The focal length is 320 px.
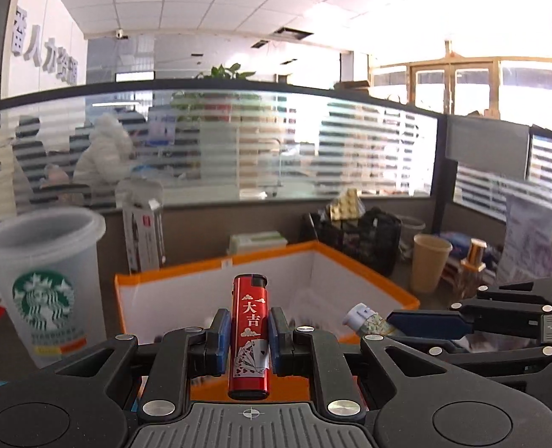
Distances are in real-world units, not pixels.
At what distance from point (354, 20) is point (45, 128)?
448.8cm

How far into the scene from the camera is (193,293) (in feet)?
1.241

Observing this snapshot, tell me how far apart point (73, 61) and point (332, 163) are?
4149 mm

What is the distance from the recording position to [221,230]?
0.566 metres

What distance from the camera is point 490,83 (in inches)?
125.94

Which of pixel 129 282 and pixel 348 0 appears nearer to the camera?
pixel 129 282

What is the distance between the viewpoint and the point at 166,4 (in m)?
3.020

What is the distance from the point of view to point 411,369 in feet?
0.252

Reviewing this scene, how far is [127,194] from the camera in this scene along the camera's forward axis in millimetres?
479

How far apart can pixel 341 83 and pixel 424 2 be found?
2483 mm

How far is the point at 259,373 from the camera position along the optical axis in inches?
4.10

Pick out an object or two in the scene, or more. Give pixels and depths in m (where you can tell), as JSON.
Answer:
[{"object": "open orange box", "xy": [175, 303], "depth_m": 0.370}, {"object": "silver lighter", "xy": [364, 318]}, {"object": "white carton", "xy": [144, 234], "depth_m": 0.460}, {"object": "paper cup", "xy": [429, 259], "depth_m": 0.513}, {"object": "red lighter", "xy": [251, 311], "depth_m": 0.126}, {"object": "black basket", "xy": [362, 239], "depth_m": 0.568}]

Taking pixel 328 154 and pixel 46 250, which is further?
pixel 328 154

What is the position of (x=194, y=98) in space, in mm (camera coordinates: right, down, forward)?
(-132, -212, 487)

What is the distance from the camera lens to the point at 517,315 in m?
0.151

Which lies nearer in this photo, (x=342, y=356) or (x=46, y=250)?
(x=342, y=356)

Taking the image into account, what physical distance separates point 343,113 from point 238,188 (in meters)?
0.259

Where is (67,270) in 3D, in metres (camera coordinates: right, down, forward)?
(-0.202, 0.044, 0.257)
